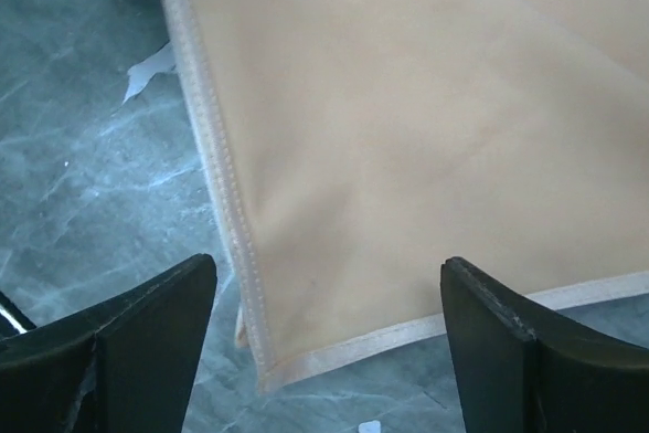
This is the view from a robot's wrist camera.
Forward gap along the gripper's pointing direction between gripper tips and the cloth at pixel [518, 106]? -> 70mm
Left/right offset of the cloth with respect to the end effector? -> 73mm right
